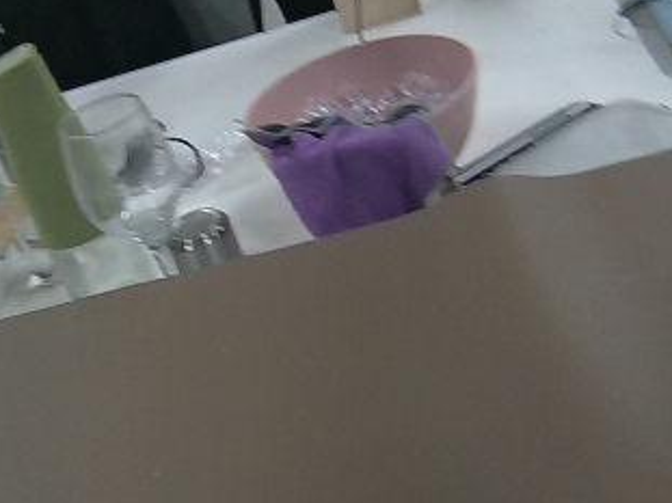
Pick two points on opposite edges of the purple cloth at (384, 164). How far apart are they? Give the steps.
True size ≈ 12.2 cm
Opposite edges: (285, 191), (444, 148)
Apparent size = √((444 - 285)² + (191 - 148)²) = 165 px
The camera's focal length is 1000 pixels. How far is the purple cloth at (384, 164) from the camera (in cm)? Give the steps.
Distance from the camera = focal length · true size / apparent size = 1000 · 12.2 / 165 = 73.9 cm
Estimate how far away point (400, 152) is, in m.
0.73
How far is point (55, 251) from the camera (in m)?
0.79
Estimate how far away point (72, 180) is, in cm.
70.0
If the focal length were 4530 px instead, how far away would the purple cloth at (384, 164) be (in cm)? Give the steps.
Distance from the camera = focal length · true size / apparent size = 4530 · 12.2 / 165 = 334.9 cm
